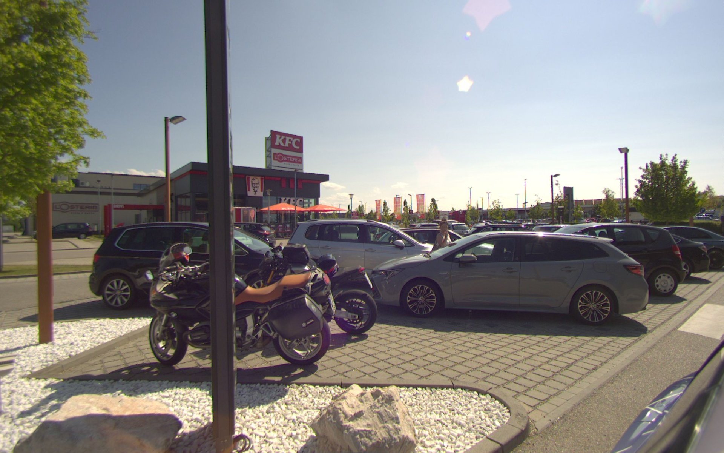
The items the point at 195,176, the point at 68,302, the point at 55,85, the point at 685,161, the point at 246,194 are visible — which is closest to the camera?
the point at 55,85

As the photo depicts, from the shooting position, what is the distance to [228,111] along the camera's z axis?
91.0 inches

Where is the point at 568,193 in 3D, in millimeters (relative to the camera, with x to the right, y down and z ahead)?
(28348, -3735, 50248)

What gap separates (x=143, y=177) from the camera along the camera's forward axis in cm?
6467

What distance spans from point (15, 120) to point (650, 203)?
2665 cm

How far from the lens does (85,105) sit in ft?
10.6

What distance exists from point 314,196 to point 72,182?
129 feet

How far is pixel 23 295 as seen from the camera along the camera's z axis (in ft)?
27.3

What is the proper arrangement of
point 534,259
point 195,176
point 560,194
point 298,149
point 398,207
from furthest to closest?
point 298,149
point 398,207
point 560,194
point 195,176
point 534,259

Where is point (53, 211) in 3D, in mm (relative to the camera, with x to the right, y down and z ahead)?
(-3795, -133, 4678)

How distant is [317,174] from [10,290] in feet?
109

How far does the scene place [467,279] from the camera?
20.1 feet

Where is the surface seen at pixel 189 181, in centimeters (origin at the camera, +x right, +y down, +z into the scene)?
(-1523, -354, 3400)

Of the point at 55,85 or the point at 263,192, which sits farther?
the point at 263,192

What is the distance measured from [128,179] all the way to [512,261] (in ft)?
232

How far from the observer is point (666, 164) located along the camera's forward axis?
21.3m

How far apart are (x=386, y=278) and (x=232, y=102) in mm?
4608

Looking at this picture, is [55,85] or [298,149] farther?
[298,149]

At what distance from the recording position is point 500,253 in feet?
24.5

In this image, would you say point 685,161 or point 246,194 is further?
point 246,194

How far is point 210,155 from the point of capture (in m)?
2.29

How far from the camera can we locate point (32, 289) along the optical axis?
916 centimetres

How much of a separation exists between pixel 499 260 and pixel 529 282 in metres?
1.39
